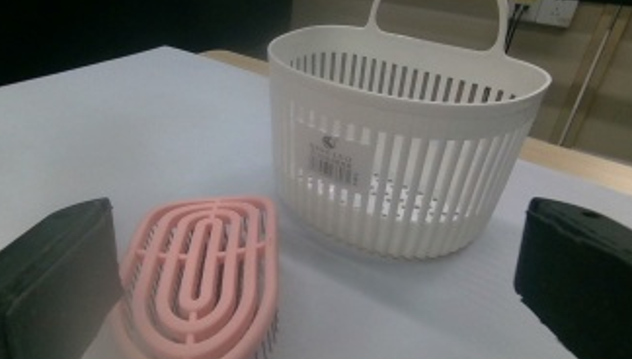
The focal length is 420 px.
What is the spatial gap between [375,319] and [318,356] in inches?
1.46

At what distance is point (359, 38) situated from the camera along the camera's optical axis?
0.31 metres

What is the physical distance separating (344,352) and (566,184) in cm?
24.5

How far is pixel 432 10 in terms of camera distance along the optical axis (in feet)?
4.70

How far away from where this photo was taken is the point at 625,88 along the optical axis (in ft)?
4.12

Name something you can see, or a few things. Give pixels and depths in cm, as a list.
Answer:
- brush [201,283]: 18.4 cm
- basket [400,147]: 20.9 cm

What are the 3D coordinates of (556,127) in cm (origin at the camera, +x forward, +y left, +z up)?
(138.9, -74.6, 16.1)

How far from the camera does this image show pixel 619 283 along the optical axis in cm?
7.0

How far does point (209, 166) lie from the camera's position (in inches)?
12.86

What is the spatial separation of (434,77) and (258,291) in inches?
7.58

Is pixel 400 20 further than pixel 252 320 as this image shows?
Yes

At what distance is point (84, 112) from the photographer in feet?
1.30

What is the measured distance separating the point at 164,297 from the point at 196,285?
1.5 centimetres

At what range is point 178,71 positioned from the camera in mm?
515

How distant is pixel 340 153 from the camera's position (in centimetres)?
22.5

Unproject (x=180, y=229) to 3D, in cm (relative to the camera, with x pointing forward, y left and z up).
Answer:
(21.3, 7.0, -2.6)

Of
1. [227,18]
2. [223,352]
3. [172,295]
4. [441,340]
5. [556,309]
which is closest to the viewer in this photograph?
[556,309]

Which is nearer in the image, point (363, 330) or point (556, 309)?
point (556, 309)
